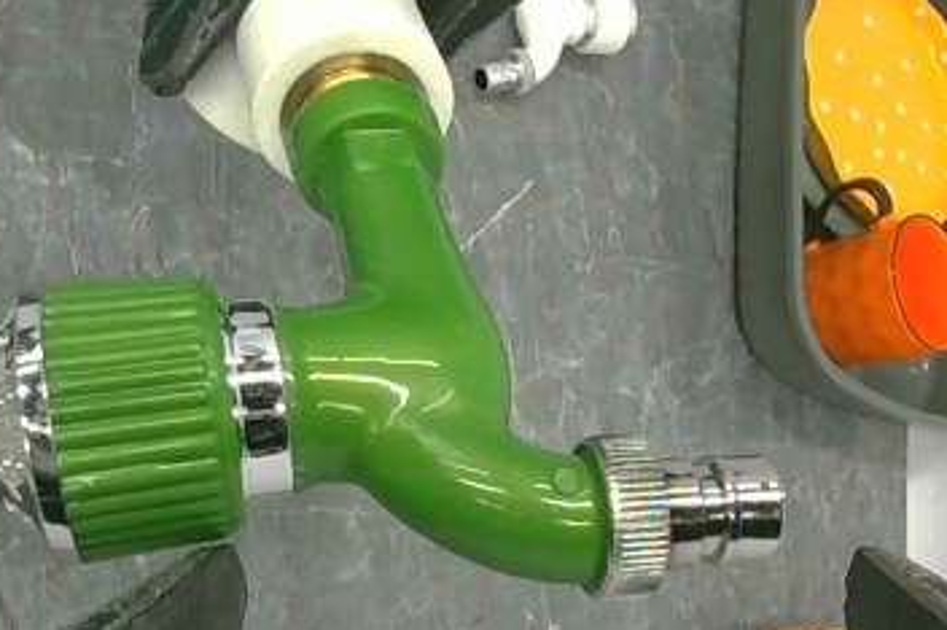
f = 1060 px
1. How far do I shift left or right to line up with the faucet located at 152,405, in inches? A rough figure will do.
left 2
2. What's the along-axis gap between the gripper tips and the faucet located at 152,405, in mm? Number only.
8
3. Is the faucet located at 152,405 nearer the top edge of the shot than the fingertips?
yes
